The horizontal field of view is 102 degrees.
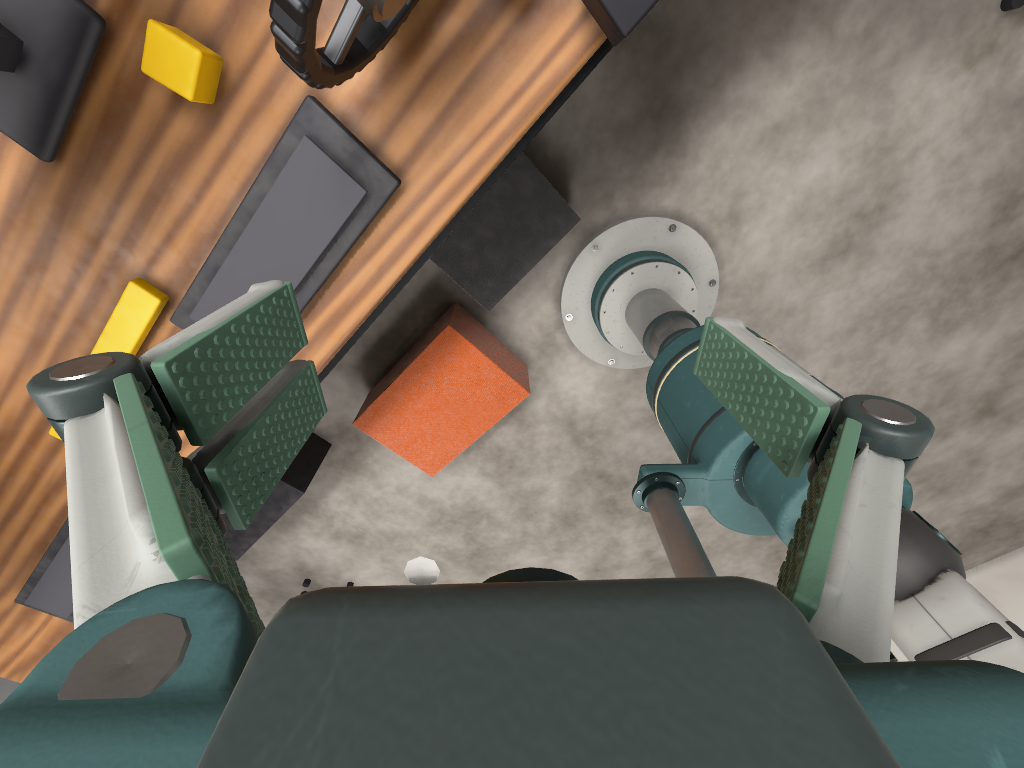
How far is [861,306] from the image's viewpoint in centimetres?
154.9

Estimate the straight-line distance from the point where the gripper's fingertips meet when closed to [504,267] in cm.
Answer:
115.0

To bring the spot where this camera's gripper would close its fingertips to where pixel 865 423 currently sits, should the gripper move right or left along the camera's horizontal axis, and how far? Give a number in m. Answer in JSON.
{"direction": "right", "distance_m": 0.093}

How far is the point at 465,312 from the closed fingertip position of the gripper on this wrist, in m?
1.368

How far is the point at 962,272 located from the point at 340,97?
208.1cm

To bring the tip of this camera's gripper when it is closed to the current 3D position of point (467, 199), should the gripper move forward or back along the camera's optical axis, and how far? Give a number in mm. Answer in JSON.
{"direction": "forward", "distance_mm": 454}

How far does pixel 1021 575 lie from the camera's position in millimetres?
2221

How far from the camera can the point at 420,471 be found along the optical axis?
6.308 feet

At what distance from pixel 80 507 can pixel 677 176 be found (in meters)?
1.542

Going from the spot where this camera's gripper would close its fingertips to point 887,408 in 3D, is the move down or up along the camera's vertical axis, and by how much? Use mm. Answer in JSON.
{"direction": "down", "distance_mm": 22}

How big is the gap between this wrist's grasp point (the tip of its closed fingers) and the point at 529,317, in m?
1.394

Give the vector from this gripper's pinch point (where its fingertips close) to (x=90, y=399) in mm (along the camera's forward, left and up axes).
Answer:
(-84, 91, -19)

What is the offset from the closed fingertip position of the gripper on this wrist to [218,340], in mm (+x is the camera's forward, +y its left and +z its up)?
(-57, 82, -3)

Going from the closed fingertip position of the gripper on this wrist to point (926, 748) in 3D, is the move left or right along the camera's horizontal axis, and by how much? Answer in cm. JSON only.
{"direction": "right", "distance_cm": 3.6}

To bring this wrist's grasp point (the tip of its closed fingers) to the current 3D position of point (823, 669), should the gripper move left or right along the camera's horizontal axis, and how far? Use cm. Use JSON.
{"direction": "right", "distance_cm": 1.8}

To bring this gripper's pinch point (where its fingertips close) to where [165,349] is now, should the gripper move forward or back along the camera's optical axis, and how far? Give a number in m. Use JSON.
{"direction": "back", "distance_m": 0.065}

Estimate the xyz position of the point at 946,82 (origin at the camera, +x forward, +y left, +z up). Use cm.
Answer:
(120.3, -126.7, 87.9)

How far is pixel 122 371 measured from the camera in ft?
0.314

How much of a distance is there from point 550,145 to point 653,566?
7.050 feet

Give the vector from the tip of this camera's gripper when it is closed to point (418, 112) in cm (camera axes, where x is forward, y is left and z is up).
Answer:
(39.1, 12.6, 35.8)
